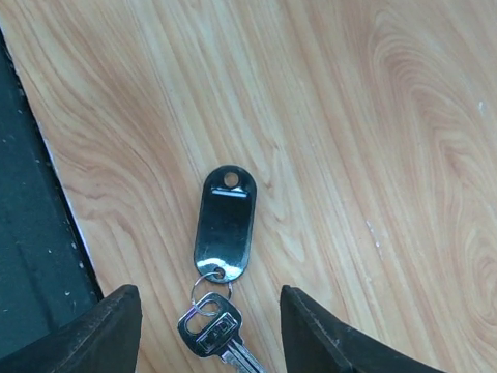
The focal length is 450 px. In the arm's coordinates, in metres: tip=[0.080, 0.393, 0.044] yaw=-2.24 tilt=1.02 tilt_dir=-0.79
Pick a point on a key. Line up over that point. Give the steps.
Key: pixel (216, 340)
Going straight down, the gripper lands at: (184, 298)
Error right in the image ≈ 0.013 m
Error up in the image ≈ -0.016 m
Image right, in the arm's axes = (cos(yaw), sin(yaw)) = (cos(-2.24), sin(-2.24)) = (-0.620, -0.784)
Image up, in the arm's axes = (-sin(yaw), cos(yaw)) = (0.784, -0.620)
Move = error right · image right + error up · image up = 0.013 · (-0.620, -0.784) + (-0.016) · (0.784, -0.620) = (-0.021, 0.000) m
Goal = tip + move = (0.080, 0.393) + (-0.021, 0.000) = (0.059, 0.393) m
Distance to move = √((-0.021)² + 0.000²) = 0.021 m
Lined up before moving (within 0.02 m)? 0.021 ≥ 0.02, so no
